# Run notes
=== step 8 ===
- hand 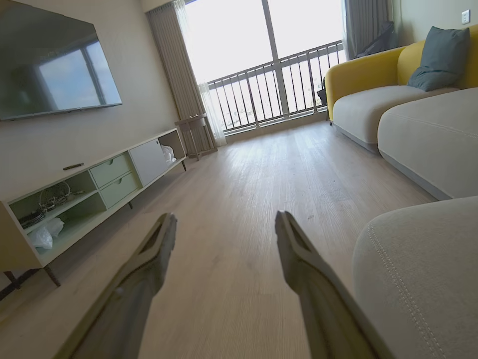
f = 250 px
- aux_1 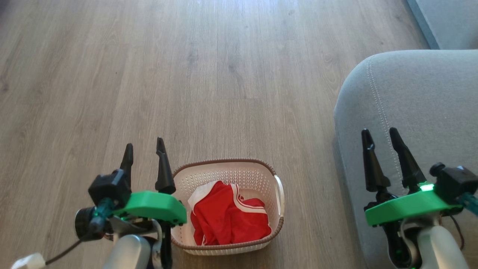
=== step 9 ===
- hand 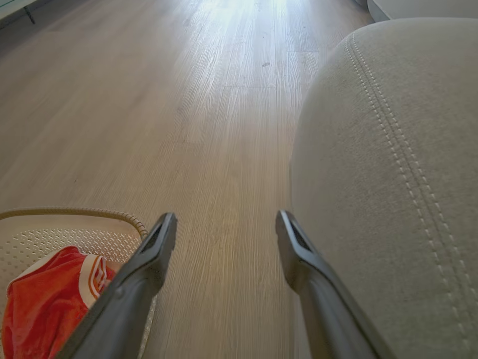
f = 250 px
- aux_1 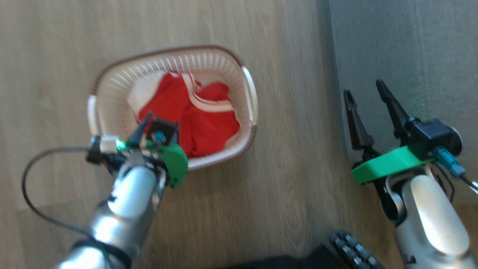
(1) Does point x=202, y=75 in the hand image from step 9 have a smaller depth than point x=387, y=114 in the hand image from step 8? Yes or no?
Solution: Yes.
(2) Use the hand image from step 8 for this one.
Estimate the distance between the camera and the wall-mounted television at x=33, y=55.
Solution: 1.48m.
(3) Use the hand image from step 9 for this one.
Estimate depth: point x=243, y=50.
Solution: 1.04m.
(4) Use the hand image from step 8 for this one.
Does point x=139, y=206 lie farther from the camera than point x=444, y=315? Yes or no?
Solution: Yes.
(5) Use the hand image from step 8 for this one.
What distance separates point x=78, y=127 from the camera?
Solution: 1.81m.
